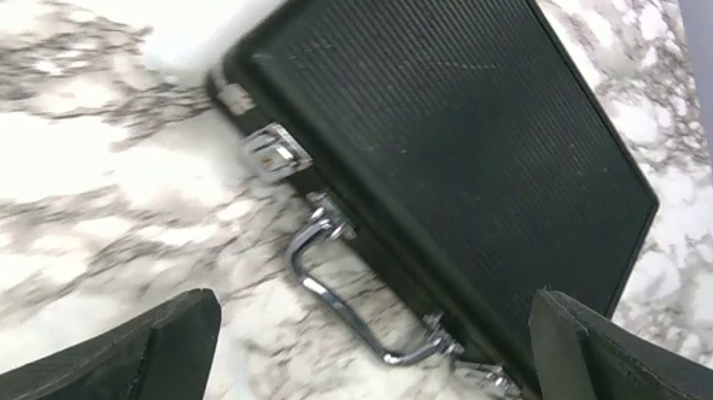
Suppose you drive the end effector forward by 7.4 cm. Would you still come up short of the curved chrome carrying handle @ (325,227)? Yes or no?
yes

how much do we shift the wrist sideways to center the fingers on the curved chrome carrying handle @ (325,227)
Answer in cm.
left 3.2

